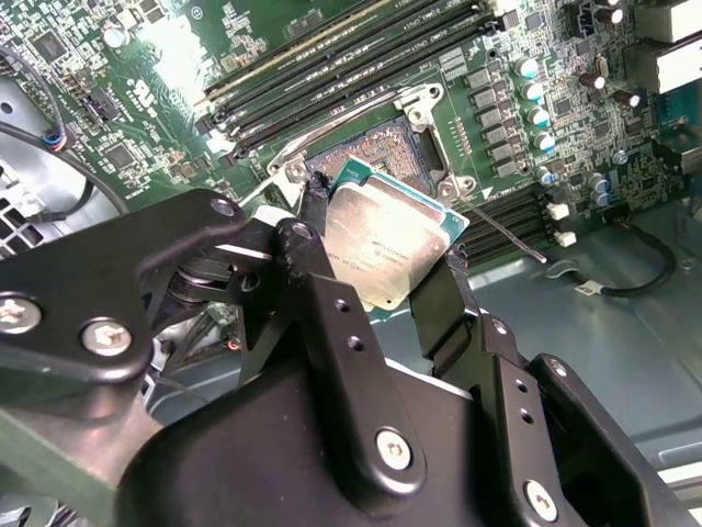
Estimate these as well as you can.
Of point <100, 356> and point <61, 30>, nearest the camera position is point <100, 356>.
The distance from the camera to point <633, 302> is 22 cm.
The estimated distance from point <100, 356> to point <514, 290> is 25 cm.
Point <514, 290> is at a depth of 27 cm.
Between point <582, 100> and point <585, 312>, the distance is 11 cm.
